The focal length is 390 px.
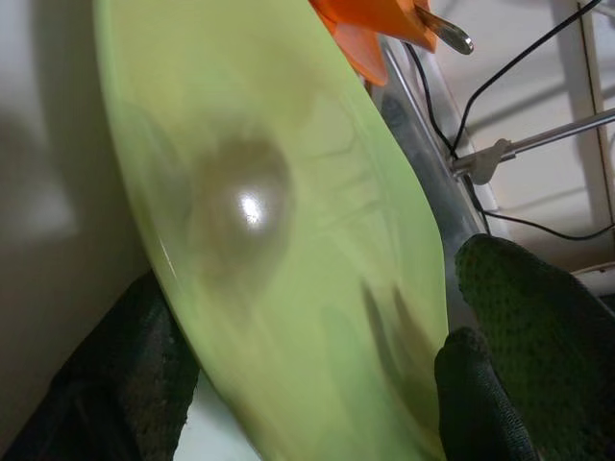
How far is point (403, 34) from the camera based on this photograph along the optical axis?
0.780ft

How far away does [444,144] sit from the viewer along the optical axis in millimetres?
581

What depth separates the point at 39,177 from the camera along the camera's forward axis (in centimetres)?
7.6

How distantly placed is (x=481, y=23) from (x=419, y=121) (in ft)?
0.47

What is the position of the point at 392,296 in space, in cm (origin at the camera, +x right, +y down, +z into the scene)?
(4.1, 3.2, 19.4)

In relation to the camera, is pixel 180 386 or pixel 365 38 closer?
pixel 180 386

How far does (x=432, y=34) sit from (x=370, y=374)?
0.20 metres

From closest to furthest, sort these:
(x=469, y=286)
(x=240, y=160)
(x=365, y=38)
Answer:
(x=469, y=286)
(x=240, y=160)
(x=365, y=38)

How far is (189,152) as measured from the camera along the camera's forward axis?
0.10 metres

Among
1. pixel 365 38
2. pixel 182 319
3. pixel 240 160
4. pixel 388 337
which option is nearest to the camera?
pixel 182 319

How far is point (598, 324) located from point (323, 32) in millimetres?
177

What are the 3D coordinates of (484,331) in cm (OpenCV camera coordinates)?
(4.0, 2.3, 8.9)

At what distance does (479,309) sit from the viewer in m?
0.09

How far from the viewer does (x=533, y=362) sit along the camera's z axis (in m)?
0.07

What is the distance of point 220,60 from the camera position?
124mm

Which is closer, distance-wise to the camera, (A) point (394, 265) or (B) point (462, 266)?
(B) point (462, 266)

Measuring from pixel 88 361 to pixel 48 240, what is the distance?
28 millimetres

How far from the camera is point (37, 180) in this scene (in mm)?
76

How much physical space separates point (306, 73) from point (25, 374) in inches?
6.25

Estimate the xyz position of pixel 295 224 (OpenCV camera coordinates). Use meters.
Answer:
(-0.005, -0.003, 0.143)

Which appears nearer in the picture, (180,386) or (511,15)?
(180,386)

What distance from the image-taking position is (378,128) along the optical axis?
23.3cm

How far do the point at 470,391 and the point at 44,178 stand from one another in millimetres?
144
